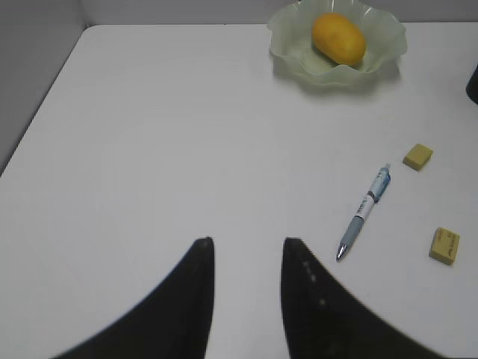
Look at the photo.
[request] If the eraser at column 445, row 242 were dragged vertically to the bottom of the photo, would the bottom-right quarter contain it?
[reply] Yes.
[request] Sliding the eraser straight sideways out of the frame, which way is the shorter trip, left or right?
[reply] Right.
